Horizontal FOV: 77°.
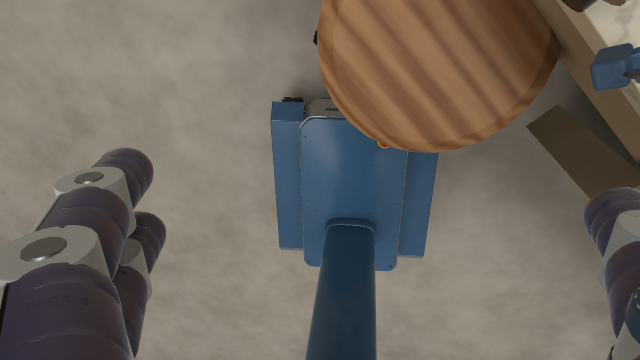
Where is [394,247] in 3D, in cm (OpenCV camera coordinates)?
(24.8, 22.5, 134.3)

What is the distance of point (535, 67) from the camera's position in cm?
65.2

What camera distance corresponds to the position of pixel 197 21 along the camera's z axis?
132.0cm

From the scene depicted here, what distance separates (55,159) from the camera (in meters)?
1.653

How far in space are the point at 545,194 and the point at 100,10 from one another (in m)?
1.684

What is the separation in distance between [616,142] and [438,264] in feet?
2.543

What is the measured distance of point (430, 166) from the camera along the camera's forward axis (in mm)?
1264

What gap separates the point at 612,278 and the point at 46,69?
1.782 meters

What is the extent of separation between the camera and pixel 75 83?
4.843 ft

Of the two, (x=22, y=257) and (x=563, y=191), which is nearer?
(x=22, y=257)

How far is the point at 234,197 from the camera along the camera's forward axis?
164.8cm

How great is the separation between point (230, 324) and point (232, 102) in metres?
1.174

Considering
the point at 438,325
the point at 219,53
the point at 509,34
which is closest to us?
the point at 509,34

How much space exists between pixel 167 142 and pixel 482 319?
156.0 centimetres

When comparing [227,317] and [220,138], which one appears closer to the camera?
[220,138]

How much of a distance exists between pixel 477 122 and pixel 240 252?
4.336ft

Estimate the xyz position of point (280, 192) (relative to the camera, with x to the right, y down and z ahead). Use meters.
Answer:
(-0.134, 0.042, 1.370)

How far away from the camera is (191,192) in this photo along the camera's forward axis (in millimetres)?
1659

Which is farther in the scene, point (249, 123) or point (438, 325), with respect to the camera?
point (438, 325)

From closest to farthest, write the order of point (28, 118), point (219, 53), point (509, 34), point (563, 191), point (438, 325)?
point (509, 34) < point (219, 53) < point (563, 191) < point (28, 118) < point (438, 325)

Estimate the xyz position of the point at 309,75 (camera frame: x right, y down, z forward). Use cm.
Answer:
(-3.6, -35.4, 136.7)

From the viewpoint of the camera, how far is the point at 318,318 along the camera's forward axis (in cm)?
95.6

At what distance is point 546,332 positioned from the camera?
1823 millimetres
